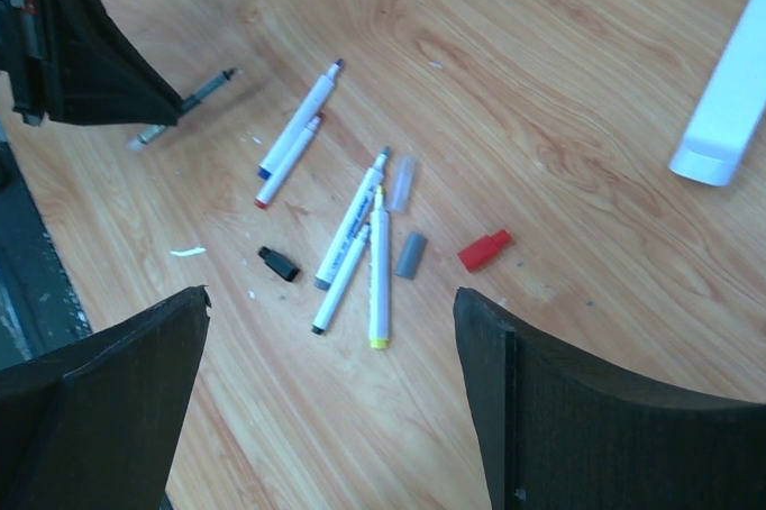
(1) What's the distance from the claw tips to the red cap in centimetres?
Solution: 17.8
